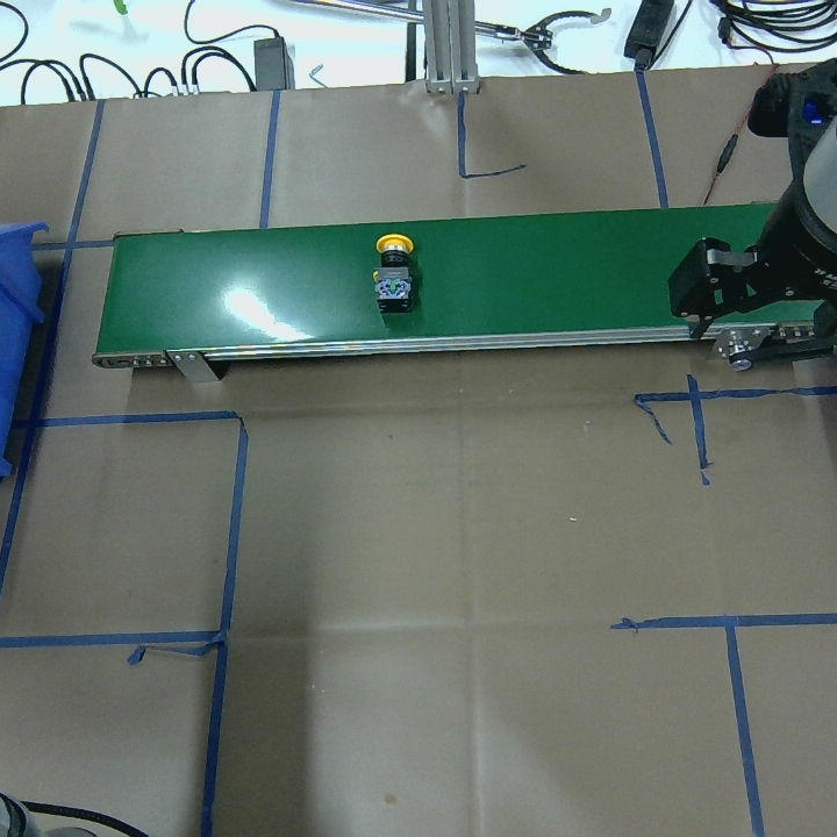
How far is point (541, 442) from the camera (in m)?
0.861
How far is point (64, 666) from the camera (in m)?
0.797
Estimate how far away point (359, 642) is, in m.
0.790
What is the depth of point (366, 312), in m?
0.863
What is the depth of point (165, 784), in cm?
74.3
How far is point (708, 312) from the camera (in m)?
0.549
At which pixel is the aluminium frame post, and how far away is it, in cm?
(450, 28), 97.8 cm
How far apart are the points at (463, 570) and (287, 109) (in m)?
0.665
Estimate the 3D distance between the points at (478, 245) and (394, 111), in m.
0.301
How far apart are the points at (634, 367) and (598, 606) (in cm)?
26.8
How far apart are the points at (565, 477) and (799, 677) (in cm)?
28.5
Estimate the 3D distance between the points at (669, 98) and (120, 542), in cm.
84.9
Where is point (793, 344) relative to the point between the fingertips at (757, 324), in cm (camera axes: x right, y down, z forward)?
13.0, -0.8, 24.4
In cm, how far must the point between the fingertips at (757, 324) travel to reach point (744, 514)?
28.8
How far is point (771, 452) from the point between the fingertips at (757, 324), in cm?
29.0
